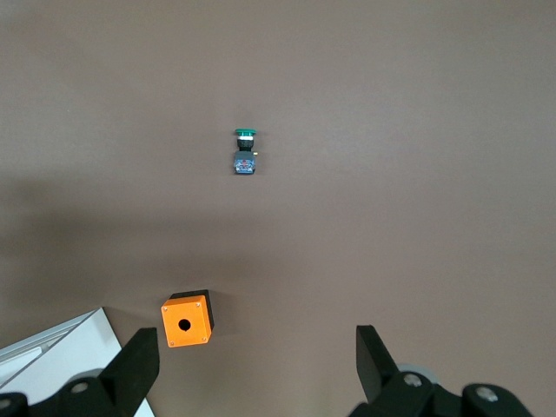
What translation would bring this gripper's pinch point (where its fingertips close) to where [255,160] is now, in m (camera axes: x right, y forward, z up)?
(-0.034, 0.455, 0.151)

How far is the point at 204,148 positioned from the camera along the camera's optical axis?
61.7 centimetres

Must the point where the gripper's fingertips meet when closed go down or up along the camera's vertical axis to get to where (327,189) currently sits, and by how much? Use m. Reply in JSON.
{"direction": "up", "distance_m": 0.097}

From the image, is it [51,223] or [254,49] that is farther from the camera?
[51,223]

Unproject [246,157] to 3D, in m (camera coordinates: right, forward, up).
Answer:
(-0.060, 0.593, 0.092)

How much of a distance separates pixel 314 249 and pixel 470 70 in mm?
426

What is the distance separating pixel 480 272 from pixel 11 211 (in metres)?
0.904

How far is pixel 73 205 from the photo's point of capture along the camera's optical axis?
63.2cm

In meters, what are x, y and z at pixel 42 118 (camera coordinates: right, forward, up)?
(-0.438, 0.613, 0.168)

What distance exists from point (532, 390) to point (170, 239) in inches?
30.59

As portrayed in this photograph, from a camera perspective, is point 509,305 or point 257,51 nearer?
point 257,51

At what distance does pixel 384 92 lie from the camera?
1.973ft

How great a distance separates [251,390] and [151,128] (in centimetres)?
54.9

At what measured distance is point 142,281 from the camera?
25.59 inches

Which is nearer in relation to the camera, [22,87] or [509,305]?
[22,87]

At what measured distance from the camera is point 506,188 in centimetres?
62.0

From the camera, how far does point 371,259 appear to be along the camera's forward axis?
0.640 metres

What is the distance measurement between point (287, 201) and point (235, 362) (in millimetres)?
339

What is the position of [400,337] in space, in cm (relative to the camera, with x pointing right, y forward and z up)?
(23.8, 65.9, -25.2)

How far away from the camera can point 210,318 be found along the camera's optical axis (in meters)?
0.640

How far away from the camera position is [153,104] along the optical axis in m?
0.608

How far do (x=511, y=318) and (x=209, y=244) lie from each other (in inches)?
23.77

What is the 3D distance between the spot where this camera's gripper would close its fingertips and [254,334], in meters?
0.532

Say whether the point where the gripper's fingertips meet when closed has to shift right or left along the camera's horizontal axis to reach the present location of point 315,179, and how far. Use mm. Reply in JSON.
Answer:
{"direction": "right", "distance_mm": 77}

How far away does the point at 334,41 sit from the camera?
0.590 metres
